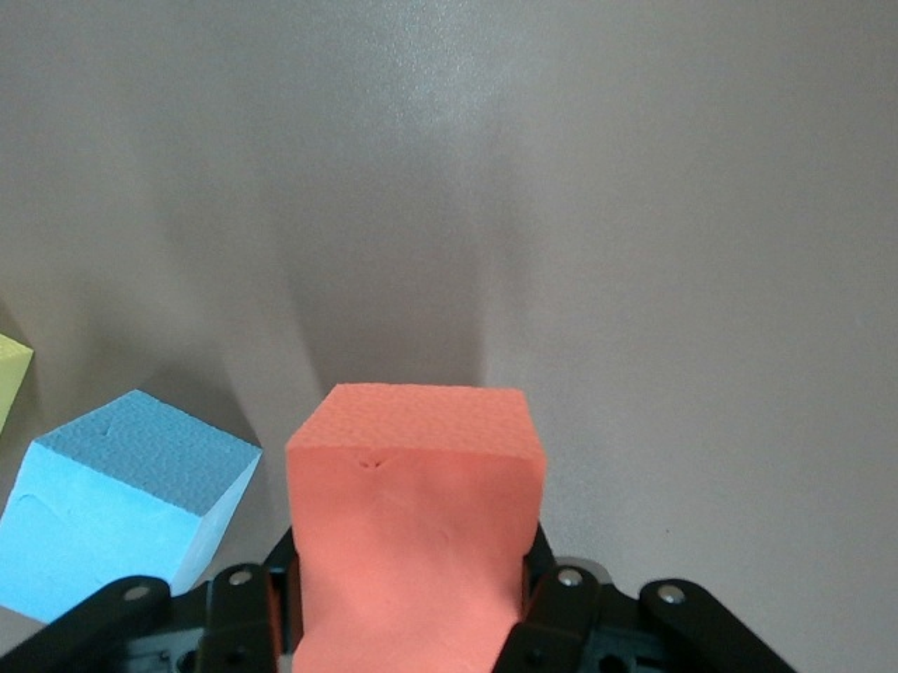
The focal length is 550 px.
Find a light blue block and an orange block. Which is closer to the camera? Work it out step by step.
Light blue block: pixel (126, 491), depth ~ 17.5 cm
Orange block: pixel (416, 480), depth ~ 12.1 cm
Compare the depths: 12.1 < 17.5
Closer: orange block
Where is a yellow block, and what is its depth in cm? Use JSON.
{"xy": [14, 354], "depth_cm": 21.7}
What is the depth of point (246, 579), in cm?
11.3
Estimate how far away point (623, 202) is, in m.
0.216
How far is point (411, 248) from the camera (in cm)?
21.9
